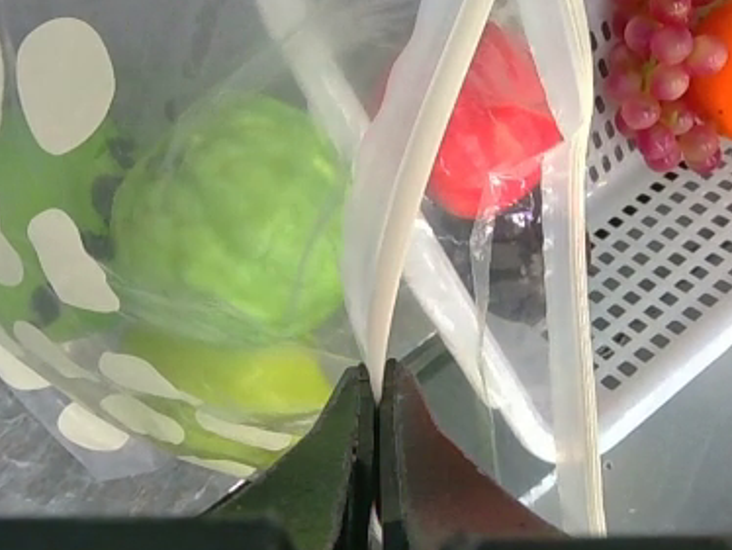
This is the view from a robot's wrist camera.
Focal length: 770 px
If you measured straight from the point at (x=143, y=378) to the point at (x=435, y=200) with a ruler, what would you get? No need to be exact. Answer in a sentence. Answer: The segment joining the point at (x=143, y=378) and the point at (x=435, y=200) has a length of 0.14 meters.
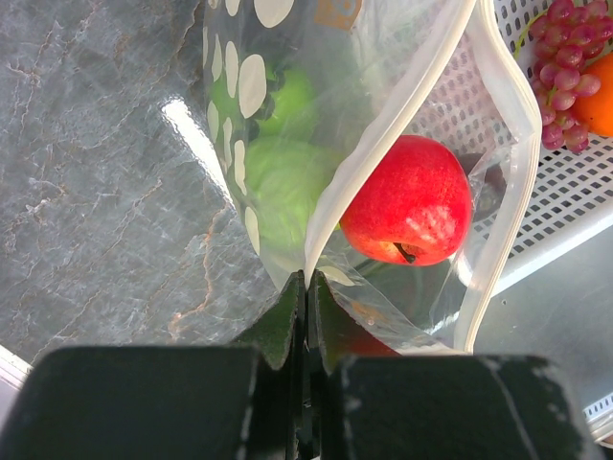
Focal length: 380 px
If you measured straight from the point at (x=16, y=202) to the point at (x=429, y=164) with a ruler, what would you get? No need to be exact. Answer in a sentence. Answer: The segment joining the point at (x=16, y=202) and the point at (x=429, y=164) has a length of 0.34 meters.
